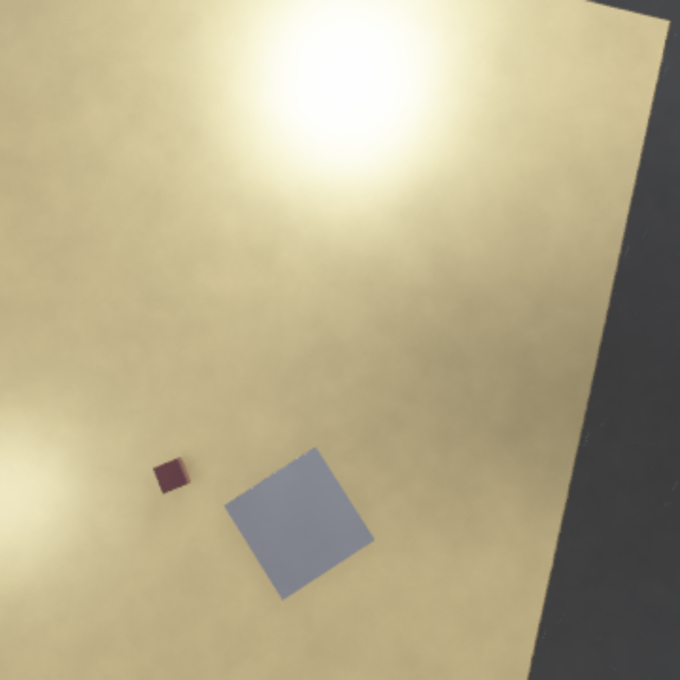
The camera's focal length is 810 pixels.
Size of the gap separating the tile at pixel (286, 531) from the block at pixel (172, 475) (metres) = 0.040
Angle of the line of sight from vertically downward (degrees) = 7
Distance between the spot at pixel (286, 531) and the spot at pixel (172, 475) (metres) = 0.124
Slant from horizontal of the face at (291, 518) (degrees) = 0
